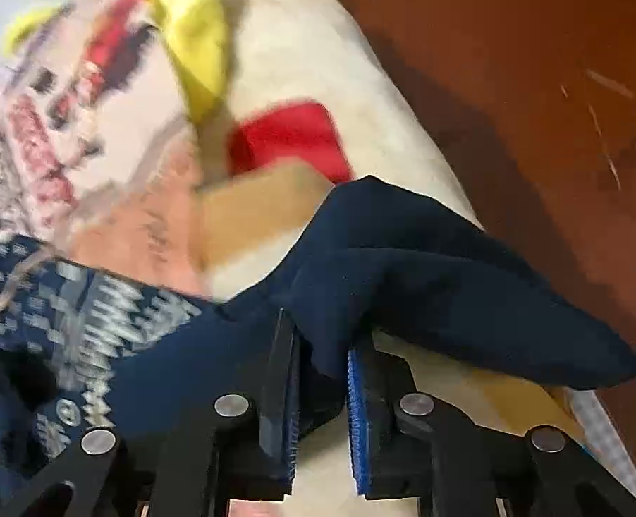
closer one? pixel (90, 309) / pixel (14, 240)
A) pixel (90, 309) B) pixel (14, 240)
A) pixel (90, 309)
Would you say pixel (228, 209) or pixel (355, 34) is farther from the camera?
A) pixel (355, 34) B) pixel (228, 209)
A) pixel (355, 34)
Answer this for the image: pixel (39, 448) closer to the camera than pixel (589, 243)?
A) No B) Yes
B) Yes
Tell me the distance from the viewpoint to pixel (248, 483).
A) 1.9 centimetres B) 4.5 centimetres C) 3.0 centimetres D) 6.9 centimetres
D) 6.9 centimetres
